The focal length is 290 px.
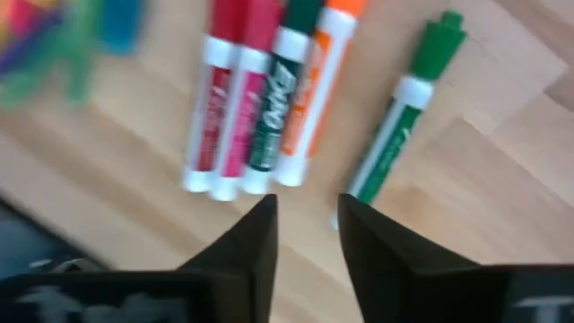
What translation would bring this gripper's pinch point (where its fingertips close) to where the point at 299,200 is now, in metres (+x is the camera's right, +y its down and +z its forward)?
(-0.002, 0.008, 0.079)

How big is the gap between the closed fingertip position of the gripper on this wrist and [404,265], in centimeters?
4.9

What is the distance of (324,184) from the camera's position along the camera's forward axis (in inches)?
7.05

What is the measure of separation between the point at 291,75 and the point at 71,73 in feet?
0.475

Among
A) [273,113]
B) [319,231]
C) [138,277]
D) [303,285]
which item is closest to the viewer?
[138,277]

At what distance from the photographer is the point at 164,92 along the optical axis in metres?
0.176

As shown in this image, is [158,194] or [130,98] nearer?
[130,98]

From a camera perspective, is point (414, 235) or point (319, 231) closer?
point (414, 235)

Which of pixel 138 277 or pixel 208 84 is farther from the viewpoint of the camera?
pixel 208 84

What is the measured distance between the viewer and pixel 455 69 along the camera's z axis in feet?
0.455

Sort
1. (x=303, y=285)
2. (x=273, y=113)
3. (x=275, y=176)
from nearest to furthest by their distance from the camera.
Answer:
(x=273, y=113), (x=275, y=176), (x=303, y=285)

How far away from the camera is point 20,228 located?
26.1 centimetres

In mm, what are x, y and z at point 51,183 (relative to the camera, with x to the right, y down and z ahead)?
(-185, 19, 230)

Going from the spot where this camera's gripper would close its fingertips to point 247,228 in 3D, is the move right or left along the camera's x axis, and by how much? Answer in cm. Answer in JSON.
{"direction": "left", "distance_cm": 2.1}

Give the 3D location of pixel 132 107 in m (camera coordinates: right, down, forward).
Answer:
(-0.097, -0.033, 0.185)

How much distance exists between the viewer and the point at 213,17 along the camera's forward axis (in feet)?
0.461

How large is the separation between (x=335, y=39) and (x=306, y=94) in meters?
0.028

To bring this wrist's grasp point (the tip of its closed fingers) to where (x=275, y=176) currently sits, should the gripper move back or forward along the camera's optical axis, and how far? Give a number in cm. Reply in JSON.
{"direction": "forward", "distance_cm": 6.2}

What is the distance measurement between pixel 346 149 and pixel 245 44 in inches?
3.07

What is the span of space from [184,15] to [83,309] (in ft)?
0.508

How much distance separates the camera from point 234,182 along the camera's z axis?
0.177m

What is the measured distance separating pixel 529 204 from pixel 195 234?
0.692 feet

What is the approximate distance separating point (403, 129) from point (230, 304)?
0.125 meters

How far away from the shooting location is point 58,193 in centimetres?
23.3

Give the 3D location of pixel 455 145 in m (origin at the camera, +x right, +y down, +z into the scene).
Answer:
(0.089, -0.007, 0.153)

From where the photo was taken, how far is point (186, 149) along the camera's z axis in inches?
7.47

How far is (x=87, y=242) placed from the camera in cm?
25.1
